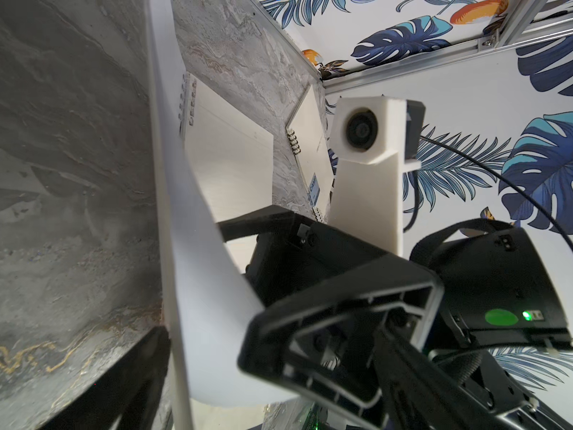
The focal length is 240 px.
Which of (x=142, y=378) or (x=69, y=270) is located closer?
(x=142, y=378)

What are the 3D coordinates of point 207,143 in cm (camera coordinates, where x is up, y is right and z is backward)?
(7.7, -9.1, -26.8)

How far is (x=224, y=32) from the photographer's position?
29.2 centimetres

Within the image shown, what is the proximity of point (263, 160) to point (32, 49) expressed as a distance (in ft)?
0.88

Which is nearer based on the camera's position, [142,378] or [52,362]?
[142,378]

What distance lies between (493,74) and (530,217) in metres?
0.32

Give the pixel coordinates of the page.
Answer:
[192, 260]

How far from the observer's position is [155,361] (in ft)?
0.28

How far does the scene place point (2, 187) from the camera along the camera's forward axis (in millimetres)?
126

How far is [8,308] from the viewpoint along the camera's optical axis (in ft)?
0.43

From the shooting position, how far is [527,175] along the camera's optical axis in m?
0.57

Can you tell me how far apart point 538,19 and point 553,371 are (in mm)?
714

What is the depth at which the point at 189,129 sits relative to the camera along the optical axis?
0.24 metres

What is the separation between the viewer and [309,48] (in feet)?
1.84

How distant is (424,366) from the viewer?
0.244 feet

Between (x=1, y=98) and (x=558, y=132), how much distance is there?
0.85 m

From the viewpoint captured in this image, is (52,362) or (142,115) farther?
(142,115)

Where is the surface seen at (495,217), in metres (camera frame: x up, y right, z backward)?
(-0.004, 0.496, -0.600)
